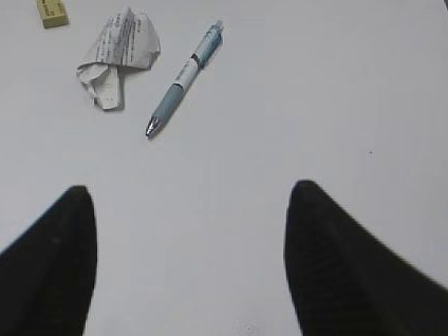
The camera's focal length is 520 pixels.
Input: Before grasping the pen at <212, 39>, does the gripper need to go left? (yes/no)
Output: No.
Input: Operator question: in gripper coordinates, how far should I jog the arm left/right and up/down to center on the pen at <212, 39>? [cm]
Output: The in-plane displacement from the gripper axis to the pen at <212, 39> amounts to 2.3 centimetres to the right and 5.8 centimetres down.
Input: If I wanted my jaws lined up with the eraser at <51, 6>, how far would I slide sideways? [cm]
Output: For the fingers to line up with the eraser at <51, 6>, the hand should shift 12.3 centimetres to the left.
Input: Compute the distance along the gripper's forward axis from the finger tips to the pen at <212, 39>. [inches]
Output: Measured along the approach axis, the fingertips are short of the pen at <212, 39> by 13.8 inches.
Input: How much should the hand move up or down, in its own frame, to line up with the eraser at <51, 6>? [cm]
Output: The TCP, moving up or down in gripper coordinates to center on the eraser at <51, 6>, needs to go 3.3 centimetres down.
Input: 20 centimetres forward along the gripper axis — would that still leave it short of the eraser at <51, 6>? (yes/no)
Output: Yes.
